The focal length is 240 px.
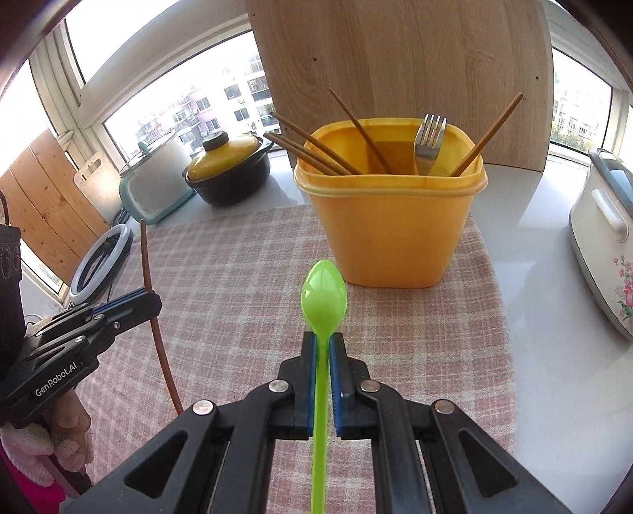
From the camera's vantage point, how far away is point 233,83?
0.458 meters

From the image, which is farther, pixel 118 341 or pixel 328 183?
pixel 118 341

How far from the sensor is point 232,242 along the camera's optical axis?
350mm

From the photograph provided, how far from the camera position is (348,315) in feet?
0.801

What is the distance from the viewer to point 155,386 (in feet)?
0.773

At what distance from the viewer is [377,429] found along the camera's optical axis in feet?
0.204

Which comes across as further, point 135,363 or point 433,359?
point 135,363

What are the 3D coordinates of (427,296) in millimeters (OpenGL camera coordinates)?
(114, -22, -235)

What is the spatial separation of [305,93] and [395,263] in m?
0.334

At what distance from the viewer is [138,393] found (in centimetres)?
23.2

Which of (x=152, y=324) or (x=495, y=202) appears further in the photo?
(x=495, y=202)

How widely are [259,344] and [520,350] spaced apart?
0.275 metres

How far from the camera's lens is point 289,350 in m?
0.236

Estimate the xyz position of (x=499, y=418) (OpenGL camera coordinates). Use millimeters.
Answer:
(161, -128, -142)

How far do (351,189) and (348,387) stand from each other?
114 millimetres

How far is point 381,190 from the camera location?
0.138 m

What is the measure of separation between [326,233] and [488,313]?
0.599 feet
